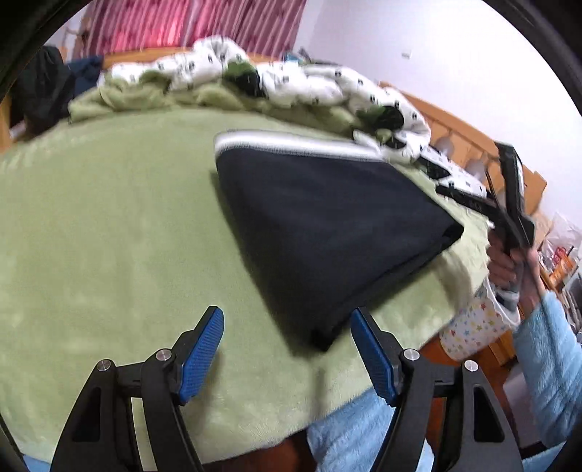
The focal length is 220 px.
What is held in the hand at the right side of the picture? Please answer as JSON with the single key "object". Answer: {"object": "black hand-held gripper device"}
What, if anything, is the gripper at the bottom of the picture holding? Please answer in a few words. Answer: Nothing; its jaws are open.
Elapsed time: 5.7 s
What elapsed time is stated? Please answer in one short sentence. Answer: The stated elapsed time is 5.7 s.
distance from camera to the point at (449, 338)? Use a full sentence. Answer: In this image, the depth of the point at (449, 338) is roughly 66.9 cm.
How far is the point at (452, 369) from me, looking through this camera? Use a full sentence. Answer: The point at (452, 369) has a depth from the camera of 6.1 cm.
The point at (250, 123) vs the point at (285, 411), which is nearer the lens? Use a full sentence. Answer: In the depth comparison of the point at (250, 123) and the point at (285, 411), the closer one is the point at (285, 411).
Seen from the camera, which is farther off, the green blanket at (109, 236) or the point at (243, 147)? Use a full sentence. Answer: As for the green blanket at (109, 236) and the point at (243, 147), the farther away is the point at (243, 147).
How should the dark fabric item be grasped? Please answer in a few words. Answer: Pinch a raised edge gently.
